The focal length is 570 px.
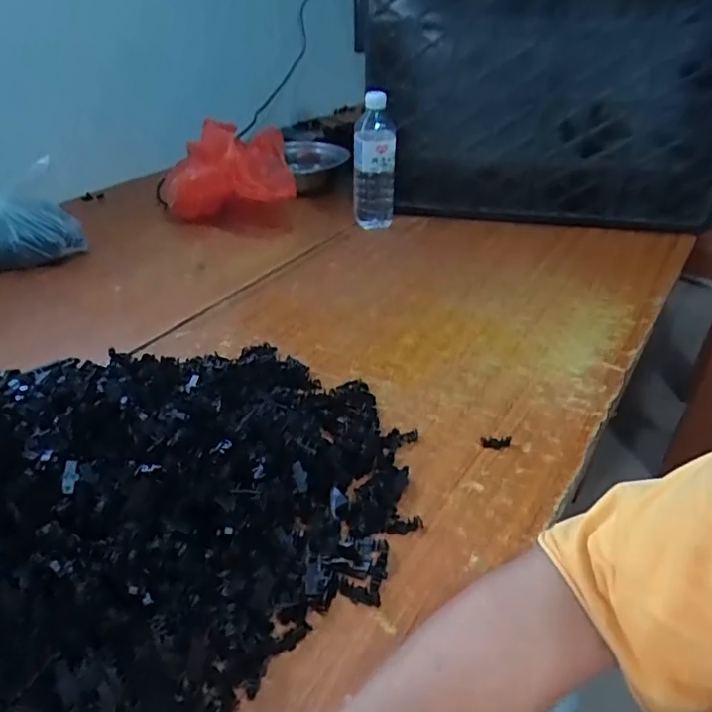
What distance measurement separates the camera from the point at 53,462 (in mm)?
437

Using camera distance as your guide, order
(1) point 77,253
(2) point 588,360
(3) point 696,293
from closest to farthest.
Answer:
(2) point 588,360 < (1) point 77,253 < (3) point 696,293

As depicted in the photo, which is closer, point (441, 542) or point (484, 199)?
point (441, 542)

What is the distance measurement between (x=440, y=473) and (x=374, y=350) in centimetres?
19.3

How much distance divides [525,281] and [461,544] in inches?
19.59

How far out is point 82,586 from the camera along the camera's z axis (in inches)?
15.72

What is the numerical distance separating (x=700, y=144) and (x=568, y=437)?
66.8 cm

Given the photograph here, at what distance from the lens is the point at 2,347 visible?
726 mm

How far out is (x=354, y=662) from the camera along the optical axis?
387mm

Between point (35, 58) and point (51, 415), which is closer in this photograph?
point (51, 415)

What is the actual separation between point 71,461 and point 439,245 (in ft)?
2.115

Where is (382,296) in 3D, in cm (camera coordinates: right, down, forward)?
(3.6, -8.3, 79.4)

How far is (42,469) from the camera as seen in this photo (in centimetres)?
43.1

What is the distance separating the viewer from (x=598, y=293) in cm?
82.9

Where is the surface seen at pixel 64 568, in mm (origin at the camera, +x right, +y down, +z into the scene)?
(-203, 149, 399)

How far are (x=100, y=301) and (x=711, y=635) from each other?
796 mm

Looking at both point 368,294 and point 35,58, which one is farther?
point 35,58

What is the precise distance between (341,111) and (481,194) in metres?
1.006

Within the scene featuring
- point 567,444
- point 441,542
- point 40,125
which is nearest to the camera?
point 441,542

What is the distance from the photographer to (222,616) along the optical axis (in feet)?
1.317

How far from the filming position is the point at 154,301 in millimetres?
819

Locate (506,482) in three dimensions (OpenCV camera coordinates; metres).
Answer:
(0.138, 0.116, 0.526)

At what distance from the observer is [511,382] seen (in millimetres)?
651
